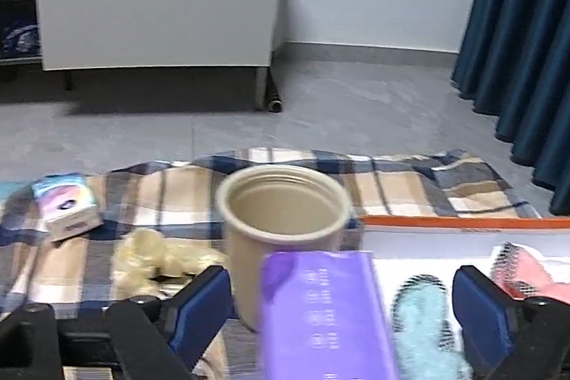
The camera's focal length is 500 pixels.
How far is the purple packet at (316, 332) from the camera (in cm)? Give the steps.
Real span ≈ 6.4 cm
Opposite edges: (260, 332), (388, 332)
Span in pixels = 388 - 260 = 128 px
Distance from the camera = focal length * real span / span in pixels = 500 * 6.4 / 128 = 25.0 cm
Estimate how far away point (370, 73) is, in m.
1.667
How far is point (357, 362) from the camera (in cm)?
22.3
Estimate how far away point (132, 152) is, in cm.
111.6
